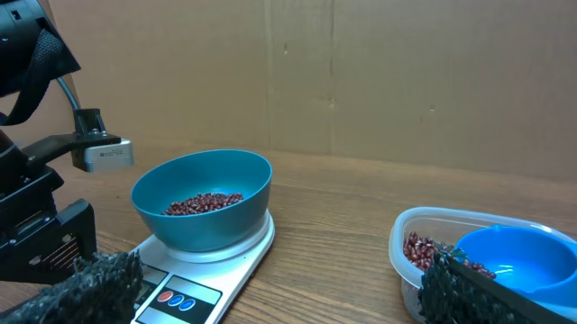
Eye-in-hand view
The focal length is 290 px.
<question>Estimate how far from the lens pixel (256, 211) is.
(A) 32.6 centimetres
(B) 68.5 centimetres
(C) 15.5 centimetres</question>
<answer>A</answer>
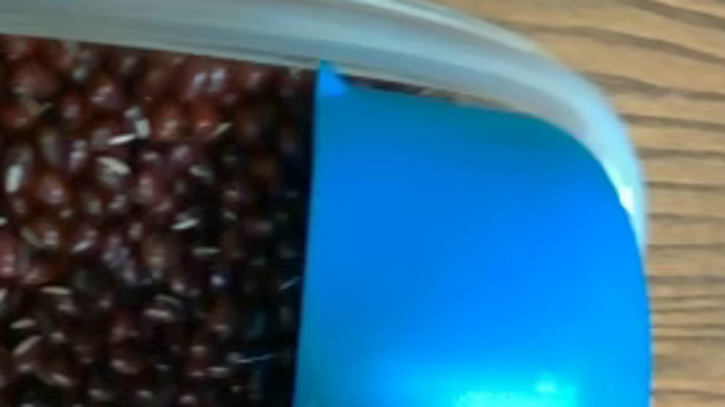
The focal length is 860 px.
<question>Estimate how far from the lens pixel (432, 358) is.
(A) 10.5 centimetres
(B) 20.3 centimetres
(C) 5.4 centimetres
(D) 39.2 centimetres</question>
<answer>A</answer>
